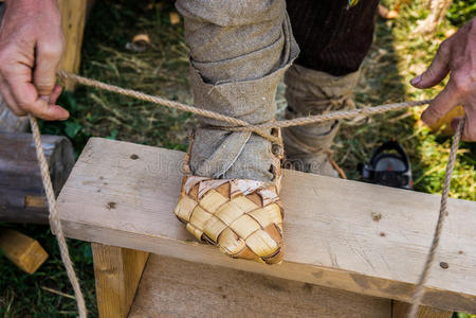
Depth reading at the gray leg wrapping seen at (x=314, y=103)? [meters]

1.115

narrower than 0.2 m, the woven bast shoe seen at (x=235, y=214)? Return a boolean.

true

From the gray leg wrapping seen at (x=314, y=103), how far is the woven bast shoe seen at (x=235, y=214)? [meters]

0.411

How far is the woven bast shoe seen at (x=235, y=214) from me, looking through this camera? [meters]

0.752

